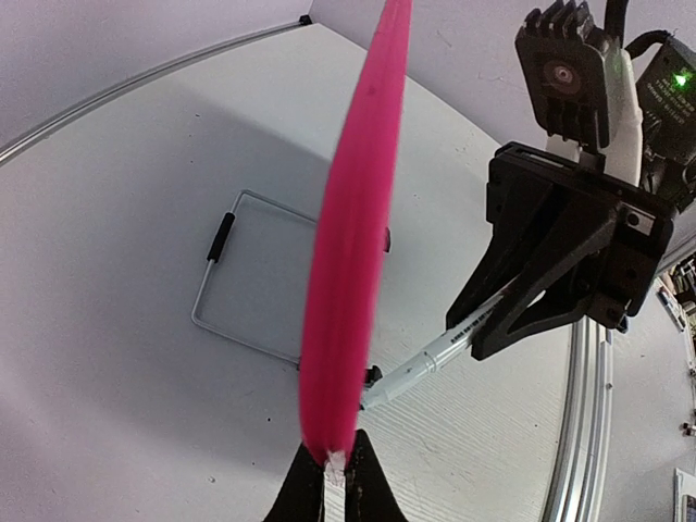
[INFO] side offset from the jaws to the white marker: Right: 4.1 cm.
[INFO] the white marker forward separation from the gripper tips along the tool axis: 3.9 cm.
